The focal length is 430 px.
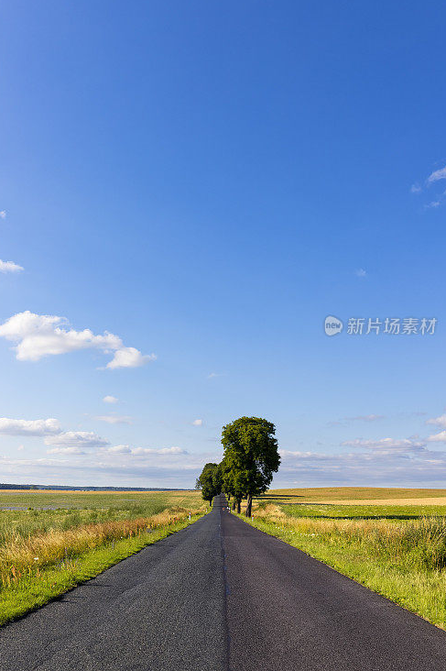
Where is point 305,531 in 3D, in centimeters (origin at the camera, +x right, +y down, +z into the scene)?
(511, 1220, 2702)

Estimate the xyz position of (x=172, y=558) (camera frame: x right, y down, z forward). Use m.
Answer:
(-2.05, 9.14, 17.82)

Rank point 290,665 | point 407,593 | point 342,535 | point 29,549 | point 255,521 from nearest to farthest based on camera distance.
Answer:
1. point 290,665
2. point 407,593
3. point 29,549
4. point 342,535
5. point 255,521

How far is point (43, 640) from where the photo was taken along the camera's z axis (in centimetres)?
784

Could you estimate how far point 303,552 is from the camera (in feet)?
64.4

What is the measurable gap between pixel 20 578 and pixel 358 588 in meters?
9.50

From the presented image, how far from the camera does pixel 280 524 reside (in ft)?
115

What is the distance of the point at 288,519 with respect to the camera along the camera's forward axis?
39152 mm

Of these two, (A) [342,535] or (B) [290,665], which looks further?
(A) [342,535]

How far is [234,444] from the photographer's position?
2006 inches

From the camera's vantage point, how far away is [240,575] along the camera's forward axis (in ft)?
46.7

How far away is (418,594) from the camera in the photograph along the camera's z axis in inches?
414

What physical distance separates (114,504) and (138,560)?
68176 mm

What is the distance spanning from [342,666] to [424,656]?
57.8 inches

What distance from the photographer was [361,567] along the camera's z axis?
563 inches

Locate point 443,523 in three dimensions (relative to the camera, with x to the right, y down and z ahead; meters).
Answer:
(8.29, 7.13, 16.37)

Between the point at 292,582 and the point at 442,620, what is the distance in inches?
194

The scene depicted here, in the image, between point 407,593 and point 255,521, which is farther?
point 255,521

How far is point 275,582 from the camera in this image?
42.3 feet

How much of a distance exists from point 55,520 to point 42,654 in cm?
3565

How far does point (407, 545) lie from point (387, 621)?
7.70 m

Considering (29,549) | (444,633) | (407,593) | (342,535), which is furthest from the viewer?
(342,535)

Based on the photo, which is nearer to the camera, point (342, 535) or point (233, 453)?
point (342, 535)
